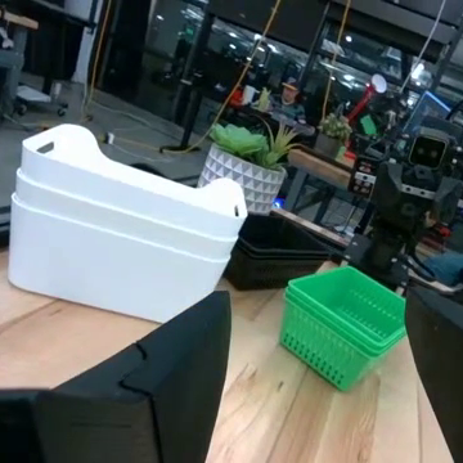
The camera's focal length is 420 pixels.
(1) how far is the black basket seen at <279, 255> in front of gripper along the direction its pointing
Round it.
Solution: around 0.39 metres
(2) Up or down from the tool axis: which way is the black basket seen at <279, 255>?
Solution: down
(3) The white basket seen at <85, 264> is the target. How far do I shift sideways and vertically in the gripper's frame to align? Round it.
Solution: left 0.18 metres / down 0.09 metres
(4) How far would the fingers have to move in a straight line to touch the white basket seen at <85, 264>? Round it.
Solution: around 0.31 metres
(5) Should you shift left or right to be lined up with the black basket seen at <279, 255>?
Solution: left
